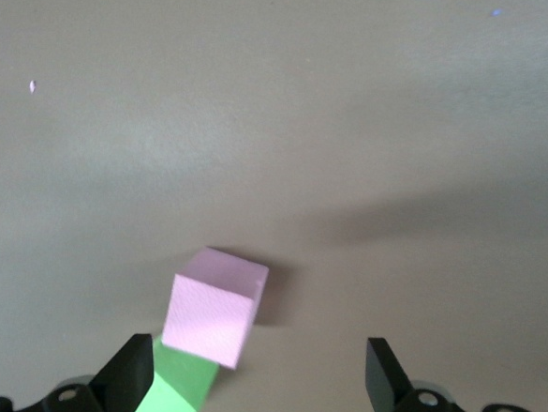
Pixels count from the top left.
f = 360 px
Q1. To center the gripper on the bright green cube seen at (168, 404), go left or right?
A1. Left.

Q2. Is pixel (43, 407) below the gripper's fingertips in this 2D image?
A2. Yes.

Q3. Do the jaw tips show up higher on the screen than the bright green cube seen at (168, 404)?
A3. Yes.

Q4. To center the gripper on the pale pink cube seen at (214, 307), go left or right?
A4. Left.

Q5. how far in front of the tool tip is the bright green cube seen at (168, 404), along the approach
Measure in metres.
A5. 0.120 m.

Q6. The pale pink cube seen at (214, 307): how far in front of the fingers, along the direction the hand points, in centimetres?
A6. 9.8 cm.

